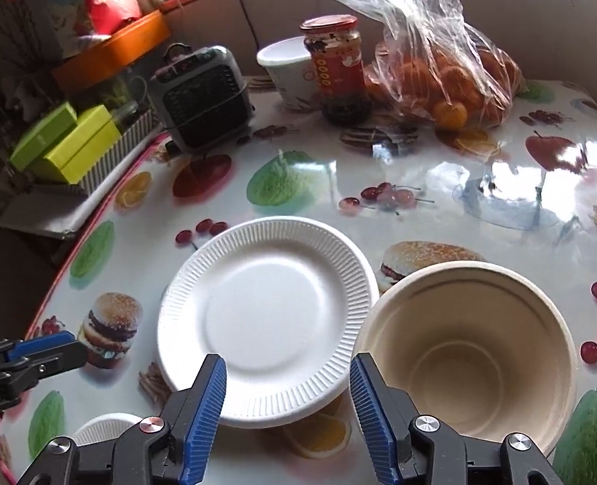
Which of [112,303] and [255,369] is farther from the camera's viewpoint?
[112,303]

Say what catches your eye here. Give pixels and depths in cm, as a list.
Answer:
- sauce jar (336, 67): 33.0 cm

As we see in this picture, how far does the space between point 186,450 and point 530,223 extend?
0.30 metres

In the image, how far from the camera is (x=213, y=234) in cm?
32.2

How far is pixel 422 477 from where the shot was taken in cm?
5.8

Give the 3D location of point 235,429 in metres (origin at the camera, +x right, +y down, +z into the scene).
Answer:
(-0.043, 0.129, 0.195)

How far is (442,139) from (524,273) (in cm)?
18.5

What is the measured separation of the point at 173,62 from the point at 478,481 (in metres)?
0.47

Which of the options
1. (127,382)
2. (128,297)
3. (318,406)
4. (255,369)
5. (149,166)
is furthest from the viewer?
(149,166)

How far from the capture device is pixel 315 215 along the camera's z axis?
302 millimetres

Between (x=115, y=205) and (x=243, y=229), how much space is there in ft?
0.85

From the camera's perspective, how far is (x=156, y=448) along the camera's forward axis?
63 mm

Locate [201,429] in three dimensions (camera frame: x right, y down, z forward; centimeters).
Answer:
(-2.7, 5.2, 7.6)

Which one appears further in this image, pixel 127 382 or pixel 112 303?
pixel 112 303

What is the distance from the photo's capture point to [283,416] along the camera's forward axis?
0.18 meters

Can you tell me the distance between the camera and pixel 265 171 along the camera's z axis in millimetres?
364

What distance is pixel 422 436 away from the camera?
0.07m

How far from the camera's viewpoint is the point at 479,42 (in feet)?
1.00
